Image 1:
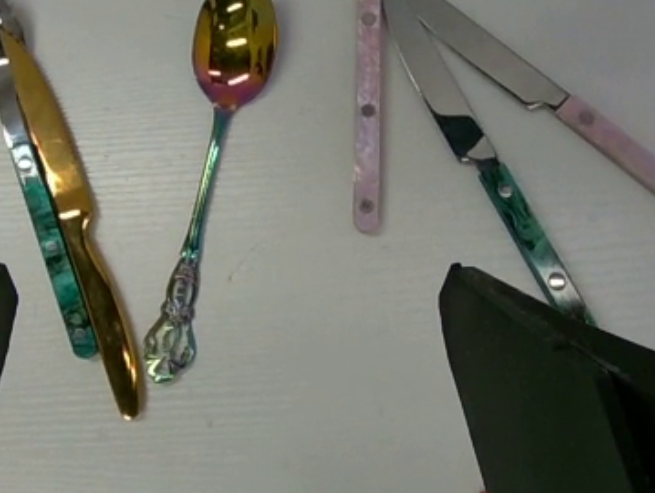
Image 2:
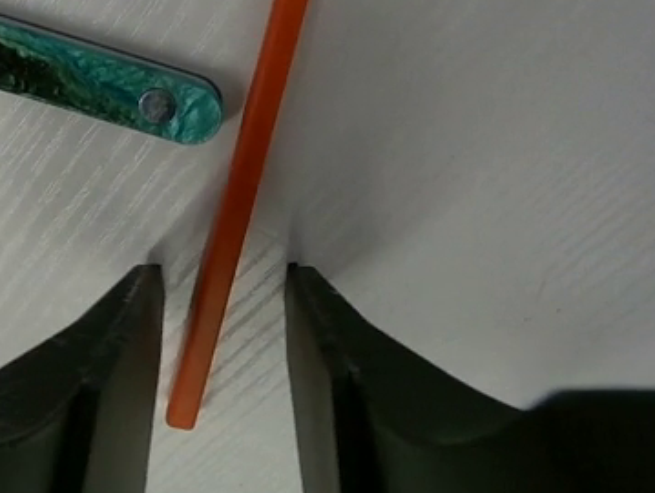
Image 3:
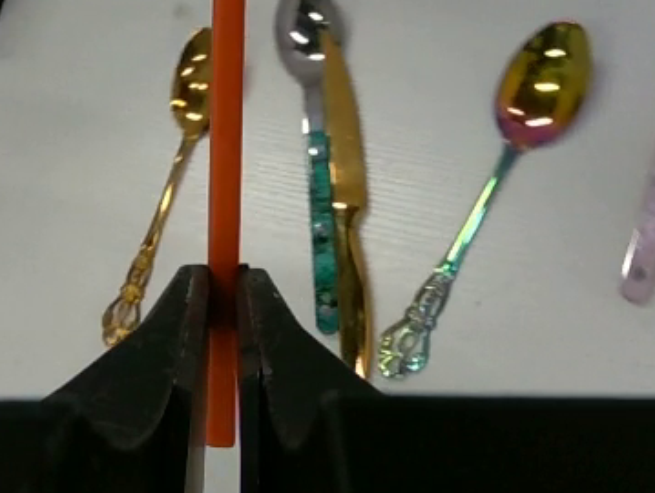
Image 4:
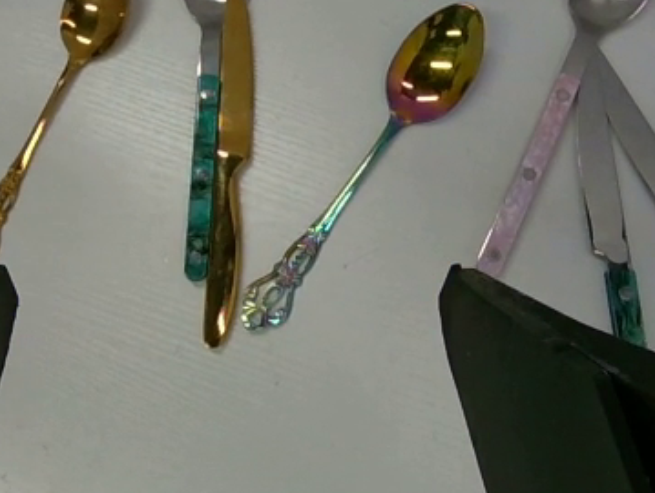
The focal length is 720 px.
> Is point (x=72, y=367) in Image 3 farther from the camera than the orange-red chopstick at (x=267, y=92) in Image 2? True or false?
true
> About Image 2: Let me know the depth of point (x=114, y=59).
11.9 centimetres
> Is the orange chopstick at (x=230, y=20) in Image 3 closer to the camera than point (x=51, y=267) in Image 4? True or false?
true
